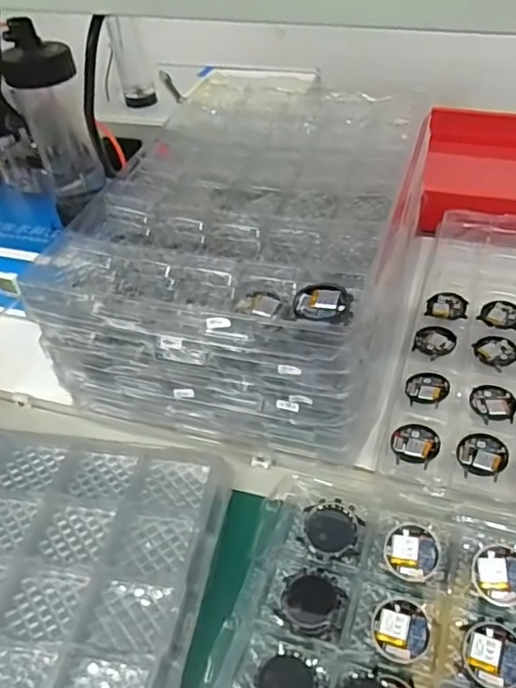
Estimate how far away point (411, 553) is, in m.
0.45
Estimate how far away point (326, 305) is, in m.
0.46
